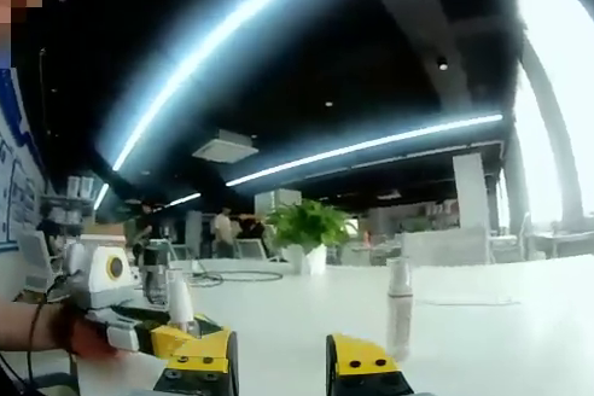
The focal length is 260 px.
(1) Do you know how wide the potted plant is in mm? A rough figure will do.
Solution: approx. 269 mm
